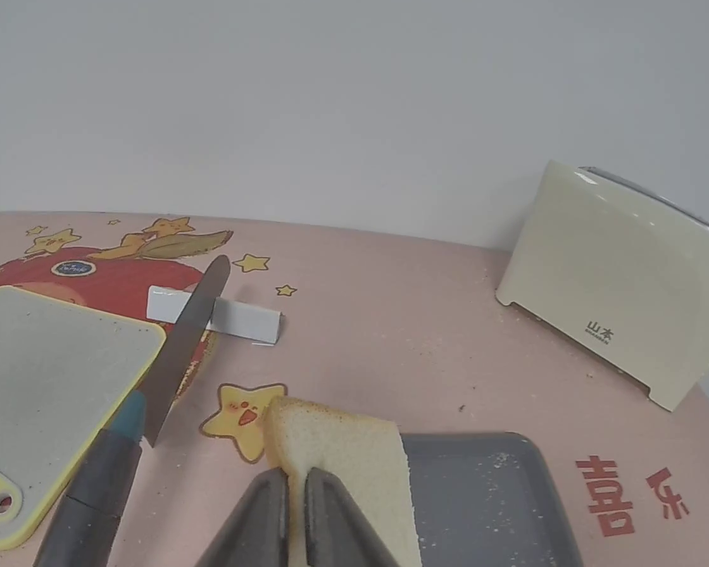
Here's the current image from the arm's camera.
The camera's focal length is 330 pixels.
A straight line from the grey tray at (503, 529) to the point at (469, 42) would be 477mm long.
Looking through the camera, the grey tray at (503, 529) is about 148mm away.
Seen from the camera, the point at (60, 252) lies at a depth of 322mm.
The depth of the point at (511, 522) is 152mm.
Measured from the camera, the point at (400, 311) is 316mm away.
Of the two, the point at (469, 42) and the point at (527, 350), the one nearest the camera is the point at (527, 350).
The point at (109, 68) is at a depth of 335mm.
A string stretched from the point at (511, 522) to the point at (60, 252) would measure 530mm.
